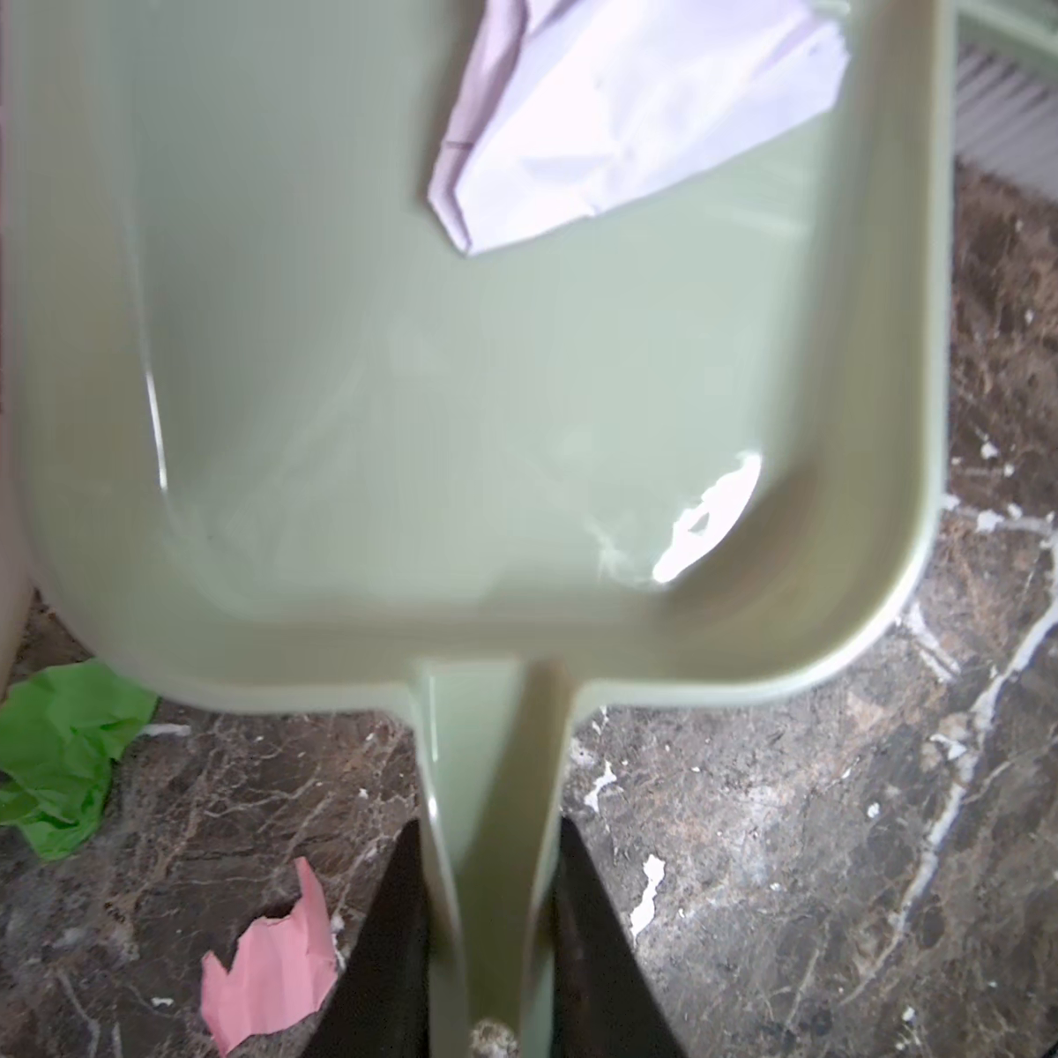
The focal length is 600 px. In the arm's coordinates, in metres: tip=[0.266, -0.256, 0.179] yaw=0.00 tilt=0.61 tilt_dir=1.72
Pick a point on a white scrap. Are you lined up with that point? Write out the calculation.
White scrap: pixel (622, 120)
Going straight down, the gripper lands at: (485, 855)
Gap right in the picture ≈ 0.024 m
Gap up in the picture ≈ 0.108 m
Picture right, in the arm's axes = (cos(yaw), sin(yaw)) = (cos(0.00), sin(0.00)) = (1.000, 0.000)
Picture up, in the arm's axes = (-sin(yaw), cos(yaw)) = (0.000, 1.000)
Move = gap right * picture right + gap up * picture up = 0.024 * (1.000, 0.000) + 0.108 * (0.000, 1.000) = (0.024, 0.108) m
Target = tip + move = (0.266, -0.256) + (0.024, 0.108) = (0.290, -0.148) m
Length of the move = sqrt(0.024^2 + 0.108^2) = 0.111 m
Lined up (within 0.02 m)? 0.111 >= 0.02, so no
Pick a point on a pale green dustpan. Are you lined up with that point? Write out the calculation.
Pale green dustpan: pixel (393, 413)
Going straight down, the gripper lands at: (485, 855)
Gap right in the picture ≈ -0.014 m
Gap up in the picture ≈ 0.066 m
Picture right, in the arm's axes = (cos(yaw), sin(yaw)) = (cos(0.00), sin(0.00)) = (1.000, 0.000)
Picture up, in the arm's axes = (-sin(yaw), cos(yaw)) = (0.000, 1.000)
Move = gap right * picture right + gap up * picture up = -0.014 * (1.000, 0.000) + 0.066 * (0.000, 1.000) = (-0.014, 0.066) m
Target = tip + move = (0.266, -0.256) + (-0.014, 0.066) = (0.252, -0.190) m
Length of the move = sqrt((-0.014)^2 + 0.066^2) = 0.067 m
Lined up (within 0.02 m)? 0.067 >= 0.02, so no
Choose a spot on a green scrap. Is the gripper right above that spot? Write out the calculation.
Green scrap: pixel (64, 750)
Going straight down, the gripper lands at: (485, 855)
Gap right in the picture ≈ -0.199 m
Gap up in the picture ≈ -0.023 m, ignoring height (the point only appears above the landing spot because of the viewpoint)
Picture right, in the arm's axes = (cos(yaw), sin(yaw)) = (cos(0.00), sin(0.00)) = (1.000, 0.000)
Picture up, in the arm's axes = (-sin(yaw), cos(yaw)) = (0.000, 1.000)
Move = gap right * picture right + gap up * picture up = -0.199 * (1.000, 0.000) + (-0.023) * (0.000, 1.000) = (-0.199, -0.023) m
Target = tip + move = (0.266, -0.256) + (-0.199, -0.023) = (0.067, -0.279) m
Length of the move = sqrt((-0.199)^2 + (-0.023)^2) = 0.200 m
Lined up (within 0.02 m)? 0.200 >= 0.02, so no
